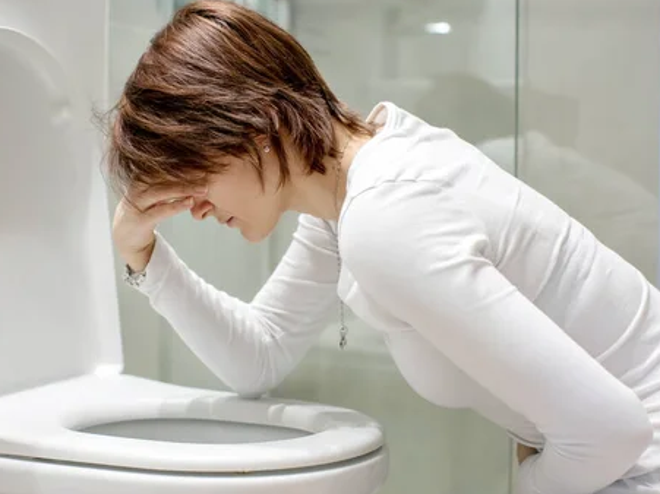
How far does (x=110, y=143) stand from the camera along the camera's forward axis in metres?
0.99

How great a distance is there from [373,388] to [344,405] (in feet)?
0.17

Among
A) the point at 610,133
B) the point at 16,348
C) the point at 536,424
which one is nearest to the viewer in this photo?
the point at 536,424

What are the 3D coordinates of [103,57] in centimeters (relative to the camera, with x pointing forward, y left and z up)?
(134, 30, 25)

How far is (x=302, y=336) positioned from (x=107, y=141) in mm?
314

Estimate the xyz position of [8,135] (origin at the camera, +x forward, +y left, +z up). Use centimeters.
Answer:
(117, 37, 13)

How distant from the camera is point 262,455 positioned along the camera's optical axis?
0.89 m

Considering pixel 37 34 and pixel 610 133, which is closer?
pixel 37 34

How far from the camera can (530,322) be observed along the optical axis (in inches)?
32.5

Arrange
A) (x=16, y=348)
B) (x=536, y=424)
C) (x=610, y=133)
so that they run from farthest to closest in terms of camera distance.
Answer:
(x=610, y=133) > (x=16, y=348) > (x=536, y=424)

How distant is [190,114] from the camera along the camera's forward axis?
2.98ft

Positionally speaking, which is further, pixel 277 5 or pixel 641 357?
pixel 277 5

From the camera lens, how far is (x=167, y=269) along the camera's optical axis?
1106 millimetres

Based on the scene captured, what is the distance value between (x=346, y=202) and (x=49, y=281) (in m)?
0.50

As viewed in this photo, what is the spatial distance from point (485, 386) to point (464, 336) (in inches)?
2.6

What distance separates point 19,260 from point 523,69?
2.46ft

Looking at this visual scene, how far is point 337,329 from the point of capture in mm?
1548

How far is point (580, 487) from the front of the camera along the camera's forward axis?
877mm

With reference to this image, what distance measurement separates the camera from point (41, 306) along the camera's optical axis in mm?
1213

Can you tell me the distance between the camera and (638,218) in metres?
1.44

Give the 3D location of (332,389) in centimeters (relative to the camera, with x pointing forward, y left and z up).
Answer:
(157, 0, -22)

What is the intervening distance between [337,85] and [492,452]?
592 millimetres

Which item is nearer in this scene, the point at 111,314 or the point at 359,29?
the point at 111,314
